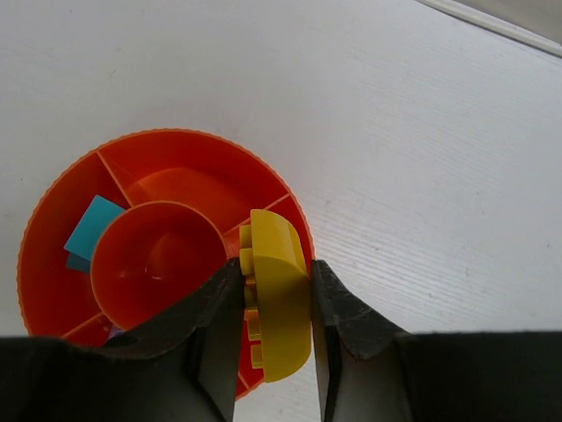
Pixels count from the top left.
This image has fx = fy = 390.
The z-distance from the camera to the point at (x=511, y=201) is 0.323 m.
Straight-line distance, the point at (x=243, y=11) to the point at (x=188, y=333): 0.314 m.
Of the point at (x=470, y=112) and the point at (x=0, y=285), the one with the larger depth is the point at (x=470, y=112).
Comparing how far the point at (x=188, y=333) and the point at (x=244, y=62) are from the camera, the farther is the point at (x=244, y=62).
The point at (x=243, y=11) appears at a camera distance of 0.327 m.
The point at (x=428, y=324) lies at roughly 0.301 m from the camera.
